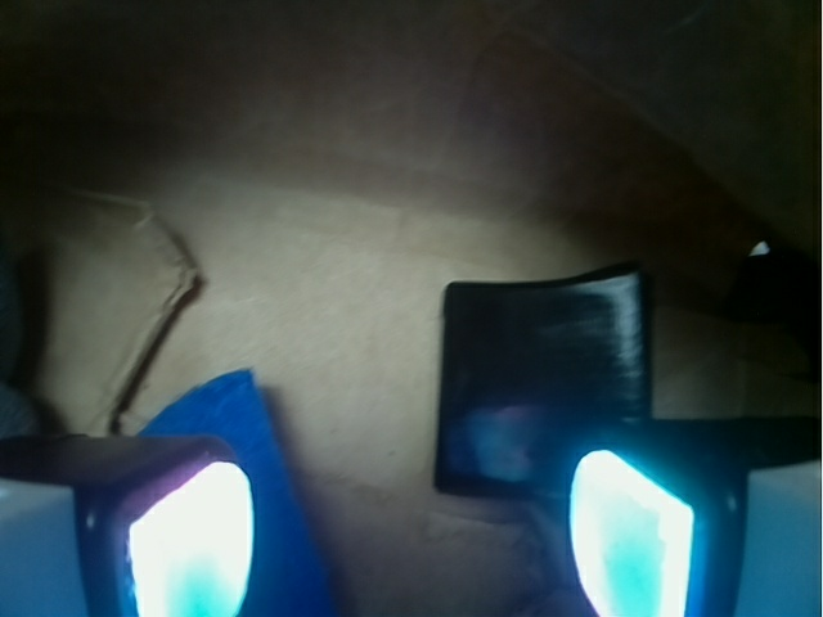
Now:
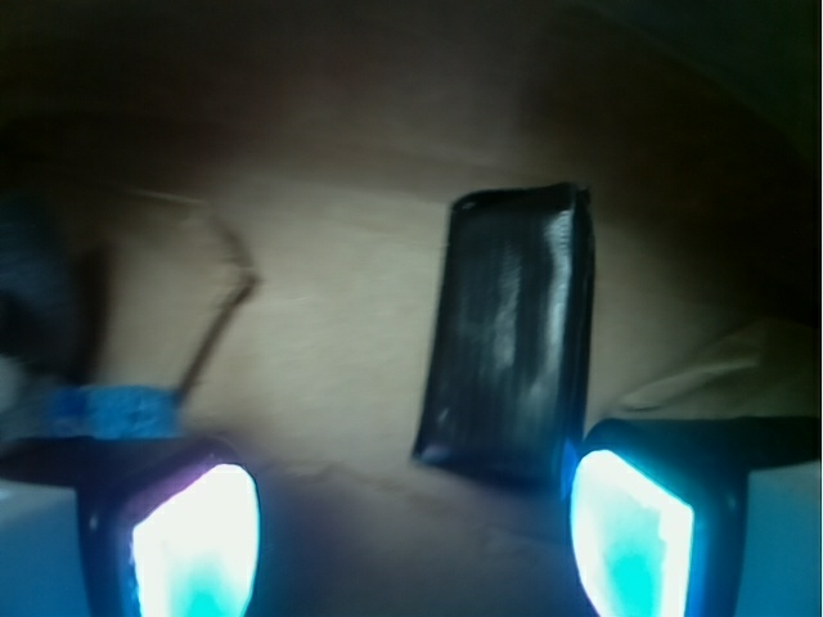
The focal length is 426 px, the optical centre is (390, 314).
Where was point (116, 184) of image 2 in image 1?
[56, 184]
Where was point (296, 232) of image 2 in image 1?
[242, 233]
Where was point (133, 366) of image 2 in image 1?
[75, 371]
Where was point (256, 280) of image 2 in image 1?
[202, 282]
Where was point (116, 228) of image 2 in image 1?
[56, 229]
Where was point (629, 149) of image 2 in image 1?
[559, 158]
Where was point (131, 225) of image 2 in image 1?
[72, 226]
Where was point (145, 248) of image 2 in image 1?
[87, 250]
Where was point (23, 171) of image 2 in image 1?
out of view
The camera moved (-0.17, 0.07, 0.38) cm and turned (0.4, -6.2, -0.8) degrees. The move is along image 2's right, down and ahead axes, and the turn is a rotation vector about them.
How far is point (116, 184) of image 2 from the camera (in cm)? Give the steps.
Match in image 1: (56, 184)
Lens distortion: too large to triangulate
Depth ≈ 11.5 cm
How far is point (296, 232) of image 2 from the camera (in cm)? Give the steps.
Match in image 1: (242, 233)
Lens distortion: small
Corrected for the turn = (242, 233) rotated by (-0.4, 6.2, 0.8) degrees = (293, 237)
Disparity in y = 237 - 232 = 5 px, too small to triangulate
Depth ≈ 11.0 cm
